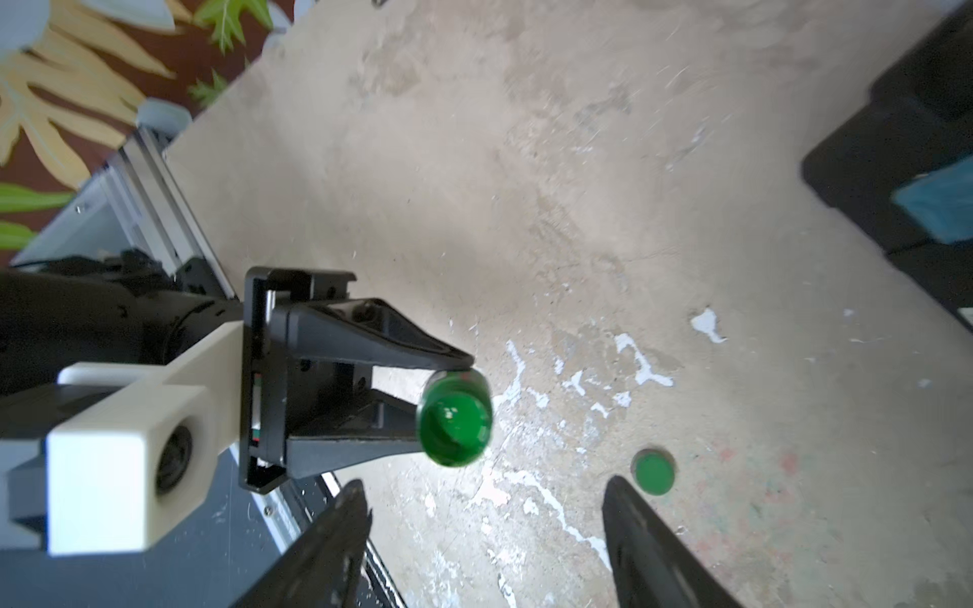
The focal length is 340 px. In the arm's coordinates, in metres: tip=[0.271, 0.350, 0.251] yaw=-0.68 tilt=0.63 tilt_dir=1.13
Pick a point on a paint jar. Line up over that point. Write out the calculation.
Paint jar: at (454, 414)
Where the gripper would land: (527, 398)
Offset right in the image ≈ -0.020 m
Offset up in the image ≈ 0.015 m, after correcting for the viewing angle (in raw pixels, the point is below the landing spot)
Image right, in the arm's axes = (cos(yaw), sin(yaw)) = (cos(-0.68), sin(-0.68)) = (0.778, -0.629)
Image up, in the arm's axes = (-sin(yaw), cos(yaw)) = (0.629, 0.778)
Move = offset right × image right + offset up × image up = -0.020 × (0.778, -0.629) + 0.015 × (0.629, 0.778) = (-0.006, 0.024) m
Goal = tip + move = (0.271, 0.350) + (-0.006, 0.024) = (0.265, 0.374) m
Length of the move = √((-0.006)² + 0.024²) = 0.025 m
Lined up before the move (within 0.02 m)? 0.025 ≥ 0.02, so no
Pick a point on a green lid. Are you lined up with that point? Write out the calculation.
Green lid: at (653, 467)
Where the gripper would land: (527, 398)
Offset right in the image ≈ 0.111 m
Offset up in the image ≈ -0.051 m
Image right, in the arm's axes = (cos(yaw), sin(yaw)) = (cos(-0.68), sin(-0.68)) = (0.778, -0.629)
Image up, in the arm's axes = (-sin(yaw), cos(yaw)) = (0.629, 0.778)
Move = offset right × image right + offset up × image up = 0.111 × (0.778, -0.629) + (-0.051) × (0.629, 0.778) = (0.054, -0.109) m
Goal = tip + move = (0.271, 0.350) + (0.054, -0.109) = (0.325, 0.241) m
Length of the move = √(0.054² + (-0.109)²) = 0.122 m
Lined up (within 0.02 m)? 0.122 ≥ 0.02, so no
